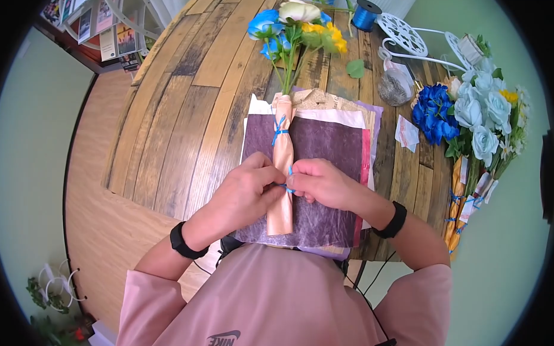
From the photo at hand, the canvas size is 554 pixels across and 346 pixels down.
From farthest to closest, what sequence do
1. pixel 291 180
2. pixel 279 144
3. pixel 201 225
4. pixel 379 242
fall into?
pixel 379 242, pixel 279 144, pixel 291 180, pixel 201 225

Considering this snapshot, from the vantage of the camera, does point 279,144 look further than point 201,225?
Yes

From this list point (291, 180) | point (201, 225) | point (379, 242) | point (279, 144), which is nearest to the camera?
point (201, 225)

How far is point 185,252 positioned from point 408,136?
0.564 metres

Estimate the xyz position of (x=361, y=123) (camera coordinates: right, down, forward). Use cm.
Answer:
(19.5, -11.4, 38.5)

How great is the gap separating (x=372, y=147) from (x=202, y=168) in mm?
388

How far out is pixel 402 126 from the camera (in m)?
0.404

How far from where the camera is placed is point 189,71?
15.68 inches

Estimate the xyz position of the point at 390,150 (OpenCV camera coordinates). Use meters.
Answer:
(0.282, -0.058, 0.396)

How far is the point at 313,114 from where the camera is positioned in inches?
15.17

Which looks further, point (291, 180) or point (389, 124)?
point (389, 124)

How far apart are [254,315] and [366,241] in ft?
0.991

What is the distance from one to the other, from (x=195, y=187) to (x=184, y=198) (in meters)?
0.037

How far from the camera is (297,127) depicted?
379 mm

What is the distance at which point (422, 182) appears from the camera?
39.1 cm

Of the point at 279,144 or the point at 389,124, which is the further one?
the point at 389,124

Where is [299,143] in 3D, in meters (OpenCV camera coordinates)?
(0.047, -0.060, 0.377)

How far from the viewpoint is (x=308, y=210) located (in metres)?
0.366

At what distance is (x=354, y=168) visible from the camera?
1.242ft

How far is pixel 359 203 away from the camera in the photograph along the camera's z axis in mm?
244

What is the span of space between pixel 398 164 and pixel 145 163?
630 millimetres

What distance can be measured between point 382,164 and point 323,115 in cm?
18.2

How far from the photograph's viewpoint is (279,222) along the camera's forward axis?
31.1cm
